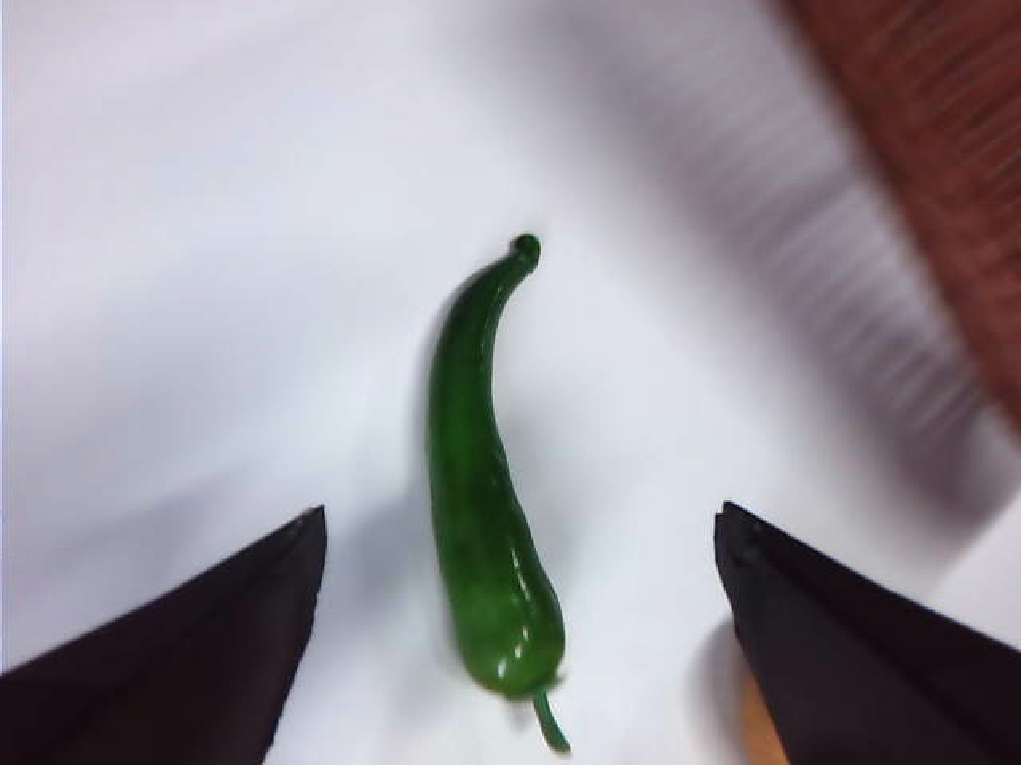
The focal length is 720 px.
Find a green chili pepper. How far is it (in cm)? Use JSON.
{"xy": [479, 512], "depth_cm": 21.9}
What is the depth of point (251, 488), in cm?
23.7
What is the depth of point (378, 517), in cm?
24.5
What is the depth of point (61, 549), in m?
0.22
